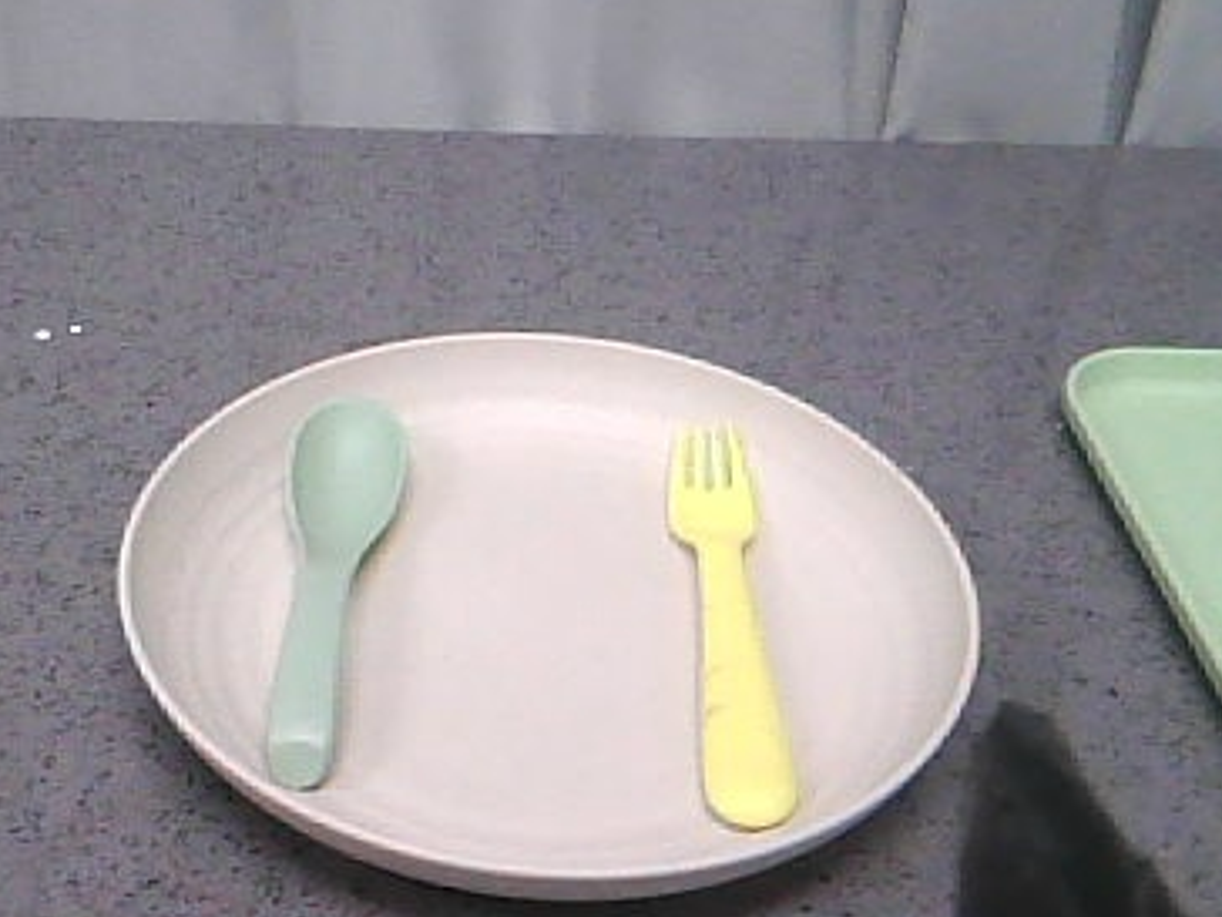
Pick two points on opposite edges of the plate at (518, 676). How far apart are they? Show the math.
Real size ≈ 22.0 cm
Edge pixels: (119, 577), (975, 655)
Size in the image = √((975 - 119)² + (655 - 577)²) = 860 px
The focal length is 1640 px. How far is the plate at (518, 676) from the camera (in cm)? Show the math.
Depth = focal length × real size / size in the image = 1640 × 22.0 / 860 = 42.0 cm
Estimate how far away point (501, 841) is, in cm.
39.7
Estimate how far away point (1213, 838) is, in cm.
41.3
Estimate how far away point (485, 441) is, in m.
0.521
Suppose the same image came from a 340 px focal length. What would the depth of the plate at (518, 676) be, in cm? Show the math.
Depth = focal length × real size / size in the image = 340 × 22.0 / 860 = 8.7 cm
